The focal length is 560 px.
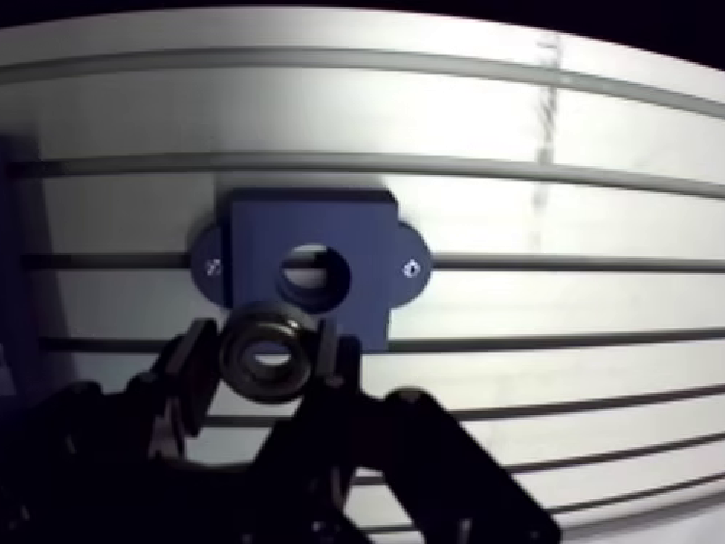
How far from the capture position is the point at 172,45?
0.754ft

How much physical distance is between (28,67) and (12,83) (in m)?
0.011

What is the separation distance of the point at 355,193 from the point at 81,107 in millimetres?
140

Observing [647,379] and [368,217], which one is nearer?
[368,217]

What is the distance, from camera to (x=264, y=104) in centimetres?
24.6

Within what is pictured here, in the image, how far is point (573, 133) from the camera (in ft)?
0.876

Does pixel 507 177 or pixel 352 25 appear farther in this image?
pixel 507 177

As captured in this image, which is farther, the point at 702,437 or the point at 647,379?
the point at 702,437

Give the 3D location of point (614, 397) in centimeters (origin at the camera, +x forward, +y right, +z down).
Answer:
(33.8, 16.9, 8.3)

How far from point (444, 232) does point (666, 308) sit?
0.533 ft

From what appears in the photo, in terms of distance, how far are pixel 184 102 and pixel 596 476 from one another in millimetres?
368

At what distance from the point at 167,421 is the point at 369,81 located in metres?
0.182

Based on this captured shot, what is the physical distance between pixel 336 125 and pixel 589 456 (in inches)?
11.29

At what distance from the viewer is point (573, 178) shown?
11.06 inches

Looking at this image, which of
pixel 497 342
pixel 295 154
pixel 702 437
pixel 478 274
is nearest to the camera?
pixel 295 154

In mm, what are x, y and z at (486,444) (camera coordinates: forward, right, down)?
(339, 80, 111)

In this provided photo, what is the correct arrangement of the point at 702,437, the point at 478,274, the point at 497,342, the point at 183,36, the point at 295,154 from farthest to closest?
the point at 702,437, the point at 497,342, the point at 478,274, the point at 295,154, the point at 183,36

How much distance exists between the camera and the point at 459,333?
30.3 centimetres

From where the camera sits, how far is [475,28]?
242 mm

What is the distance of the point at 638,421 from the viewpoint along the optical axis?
35.1cm

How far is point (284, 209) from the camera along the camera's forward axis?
0.241m

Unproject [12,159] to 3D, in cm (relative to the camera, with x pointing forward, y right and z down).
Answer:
(23.8, -17.8, -5.8)

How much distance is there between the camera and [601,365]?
326mm
